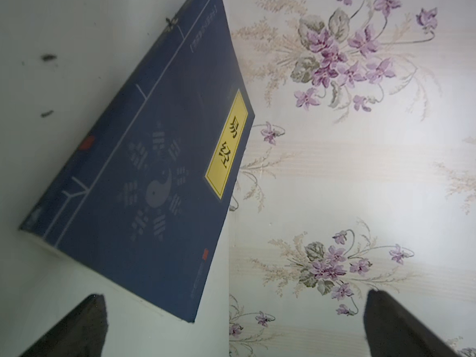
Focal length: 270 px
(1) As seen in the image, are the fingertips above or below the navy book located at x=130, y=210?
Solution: Below.
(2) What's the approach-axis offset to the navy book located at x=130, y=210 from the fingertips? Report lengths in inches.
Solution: Approximately 1.5 in.
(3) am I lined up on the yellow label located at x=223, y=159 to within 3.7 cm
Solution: Yes.
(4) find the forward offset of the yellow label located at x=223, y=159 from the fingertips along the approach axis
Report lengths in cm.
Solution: Approximately 13.2 cm.
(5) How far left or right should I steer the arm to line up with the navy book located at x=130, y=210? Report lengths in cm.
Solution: Left: 5.0 cm.
